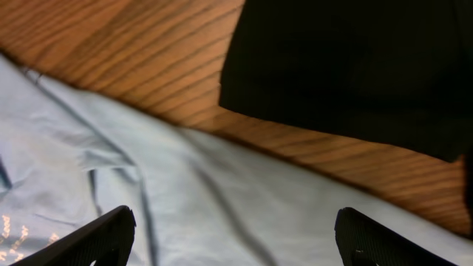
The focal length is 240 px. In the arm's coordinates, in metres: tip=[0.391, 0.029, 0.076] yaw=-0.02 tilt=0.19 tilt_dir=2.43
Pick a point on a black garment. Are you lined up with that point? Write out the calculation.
Black garment: pixel (347, 67)
Spot straight below the gripper: (251, 145)
Offset right in the image ≈ 0.058 m
Offset up in the image ≈ 0.056 m
Image right, in the arm's axes = (cos(yaw), sin(yaw)) = (cos(-0.02), sin(-0.02)) = (1.000, -0.020)
Image up, in the arm's axes = (-sin(yaw), cos(yaw)) = (0.020, 1.000)
Move = offset right * image right + offset up * image up = 0.058 * (1.000, -0.020) + 0.056 * (0.020, 1.000) = (0.059, 0.055) m
New position = tip + move = (0.391, 0.029) + (0.059, 0.055) = (0.450, 0.084) m
Distance to move = sqrt(0.059^2 + 0.055^2) = 0.081 m
Lined up (within 0.02 m)? 0.081 >= 0.02, so no
